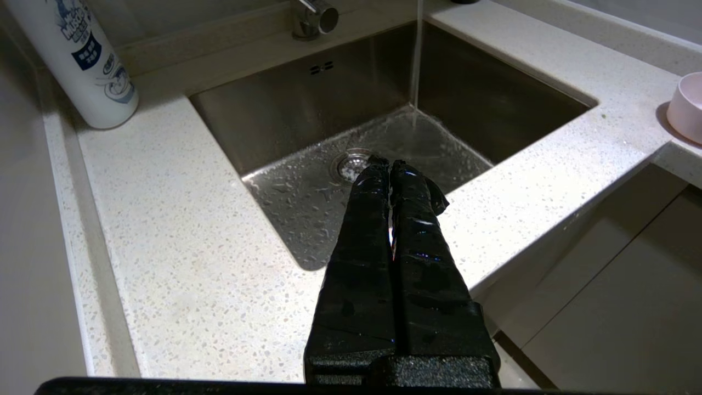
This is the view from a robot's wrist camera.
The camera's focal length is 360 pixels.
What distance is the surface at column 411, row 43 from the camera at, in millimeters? 756 millimeters
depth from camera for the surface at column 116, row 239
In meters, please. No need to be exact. 0.38 meters
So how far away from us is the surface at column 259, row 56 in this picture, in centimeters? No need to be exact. 63 centimeters
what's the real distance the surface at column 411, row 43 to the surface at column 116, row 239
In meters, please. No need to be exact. 0.65 meters
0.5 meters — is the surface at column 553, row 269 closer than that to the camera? no
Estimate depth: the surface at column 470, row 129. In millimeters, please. 753 millimeters
